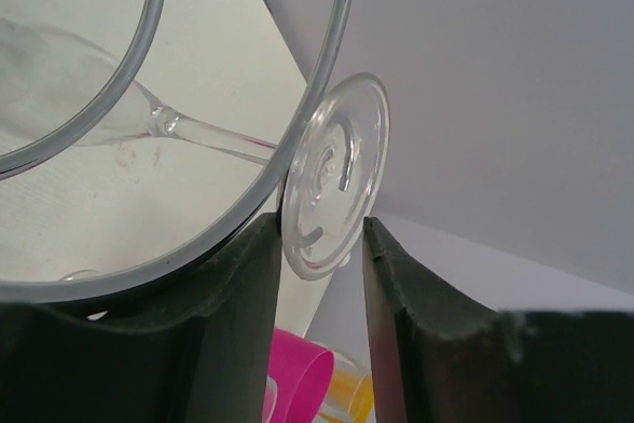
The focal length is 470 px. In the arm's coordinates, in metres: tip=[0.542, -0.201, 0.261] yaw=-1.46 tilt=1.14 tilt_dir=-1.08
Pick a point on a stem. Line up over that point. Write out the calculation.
Stem: pixel (174, 125)
Spot straight below the gripper: (322, 222)
Error right in the picture ≈ 0.159 m, ignoring height (the point only appears left of the landing spot because of the viewpoint)
Error up in the picture ≈ -0.085 m, ignoring height (the point only appears above the landing spot because of the viewpoint)
Picture right, in the arm's axes = (cos(yaw), sin(yaw)) = (cos(-1.46), sin(-1.46)) = (0.111, -0.994)
Picture up, in the arm's axes = (-sin(yaw), cos(yaw)) = (0.994, 0.111)
Move = error right × picture right + error up × picture up = 0.159 × (0.111, -0.994) + (-0.085) × (0.994, 0.111) = (-0.067, -0.167) m
Goal = tip + move = (0.542, -0.201) + (-0.067, -0.167) = (0.475, -0.368) m
Length of the move = √((-0.067)² + (-0.167)²) = 0.180 m
Lined up before the move (within 0.02 m)? 0.180 ≥ 0.02, so no
